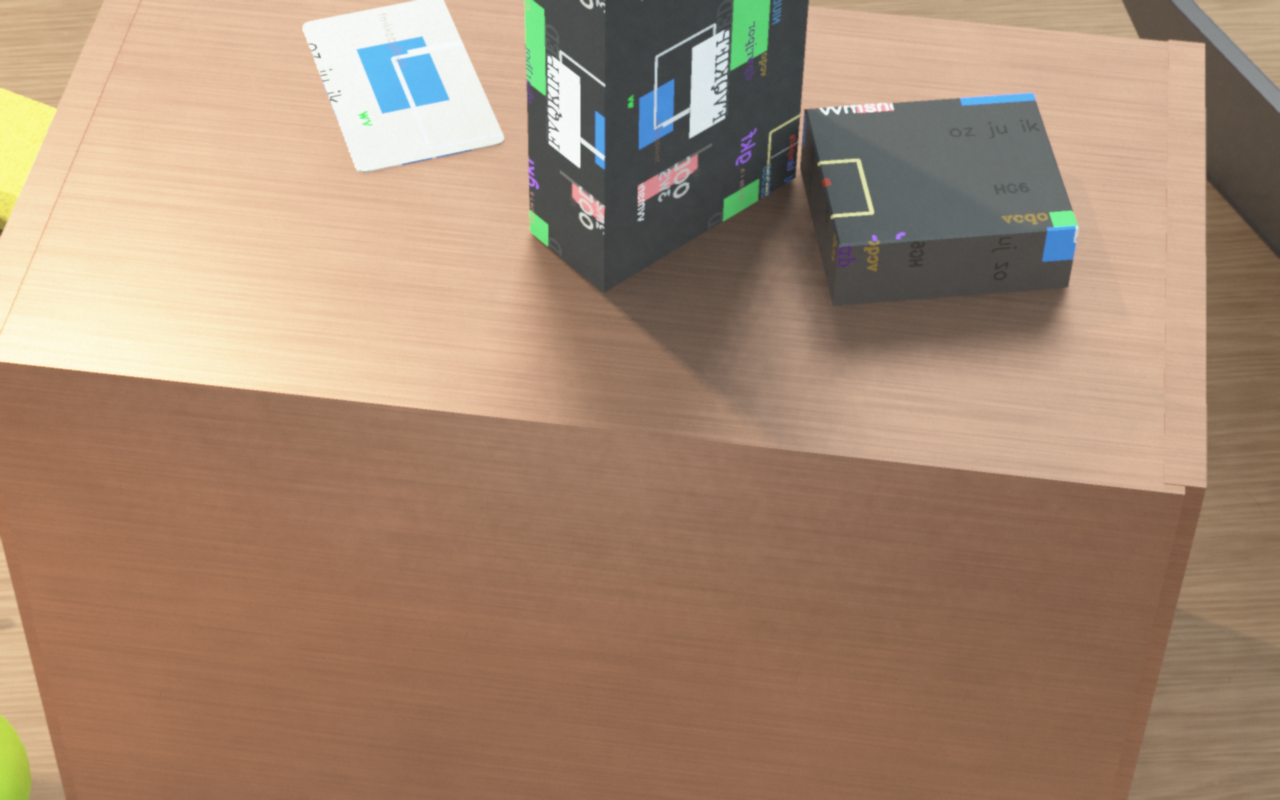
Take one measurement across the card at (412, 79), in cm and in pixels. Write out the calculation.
Actual span ≈ 5.4 cm
Opposite edges: (334, 109), (468, 58)
Apparent span = √((468 − 334)² + (109 − 58)²) = 143 px
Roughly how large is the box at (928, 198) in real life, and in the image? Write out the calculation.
Actual span ≈ 8.6 cm
Opposite edges: (809, 208), (1065, 188)
Apparent span = √((1065 − 809)² + (208 − 188)²) = 257 px
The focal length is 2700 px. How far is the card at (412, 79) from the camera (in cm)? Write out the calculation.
Depth = focal length × actual span ÷ apparent span = 2700 × 5.4 ÷ 143 = 102.0 cm
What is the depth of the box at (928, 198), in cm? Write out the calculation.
Depth = focal length × actual span ÷ apparent span = 2700 × 8.6 ÷ 257 = 90.4 cm
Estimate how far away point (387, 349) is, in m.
0.891
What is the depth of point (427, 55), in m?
0.992
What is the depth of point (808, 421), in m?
0.871
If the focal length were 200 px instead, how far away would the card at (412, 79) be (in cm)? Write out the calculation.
Depth = focal length × actual span ÷ apparent span = 200 × 5.4 ÷ 143 = 7.6 cm
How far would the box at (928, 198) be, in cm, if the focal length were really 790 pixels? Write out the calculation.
Depth = focal length × actual span ÷ apparent span = 790 × 8.6 ÷ 257 = 26.4 cm
